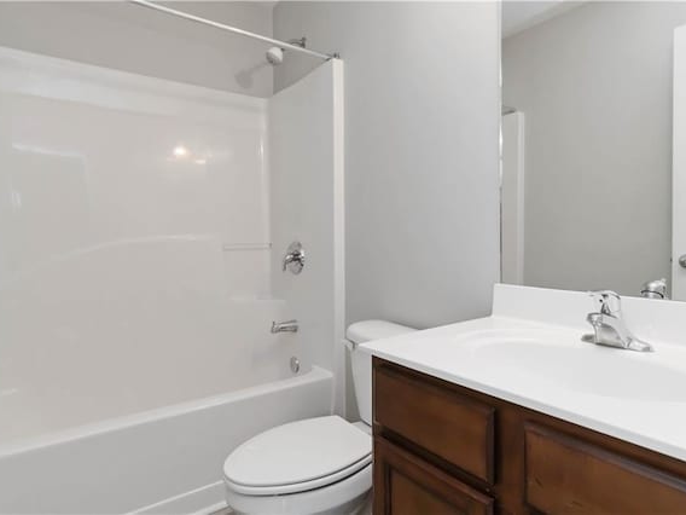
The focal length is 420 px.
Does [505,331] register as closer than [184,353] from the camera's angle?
Yes

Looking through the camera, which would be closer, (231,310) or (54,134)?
(54,134)

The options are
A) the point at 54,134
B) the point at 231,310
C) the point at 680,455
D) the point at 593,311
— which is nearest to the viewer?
the point at 680,455

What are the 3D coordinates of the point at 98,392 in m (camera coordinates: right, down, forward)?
(-1.16, 0.64, 2.01)

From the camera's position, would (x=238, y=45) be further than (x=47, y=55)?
Yes

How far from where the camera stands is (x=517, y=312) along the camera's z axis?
47.4 inches

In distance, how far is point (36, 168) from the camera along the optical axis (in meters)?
1.91

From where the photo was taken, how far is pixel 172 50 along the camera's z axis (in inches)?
90.2

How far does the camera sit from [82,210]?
2008mm

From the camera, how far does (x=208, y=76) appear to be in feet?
7.88

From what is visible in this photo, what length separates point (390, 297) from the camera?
1.70 meters

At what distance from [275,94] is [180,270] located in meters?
1.13

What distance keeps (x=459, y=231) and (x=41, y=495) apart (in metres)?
1.54

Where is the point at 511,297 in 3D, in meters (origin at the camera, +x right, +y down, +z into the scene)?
(0.49, 0.12, 1.22)

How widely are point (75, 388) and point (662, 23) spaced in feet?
8.22

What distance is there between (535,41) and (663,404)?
1.03 m

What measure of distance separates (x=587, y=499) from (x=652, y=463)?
112mm

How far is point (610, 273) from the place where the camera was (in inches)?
41.3

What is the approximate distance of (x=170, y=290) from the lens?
87.4 inches

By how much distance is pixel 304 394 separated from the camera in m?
1.80

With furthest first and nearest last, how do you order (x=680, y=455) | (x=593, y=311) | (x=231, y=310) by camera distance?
(x=231, y=310) → (x=593, y=311) → (x=680, y=455)

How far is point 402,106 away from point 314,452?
1.24m

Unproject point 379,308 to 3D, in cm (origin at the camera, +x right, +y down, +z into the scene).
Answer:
(15, 21, 175)
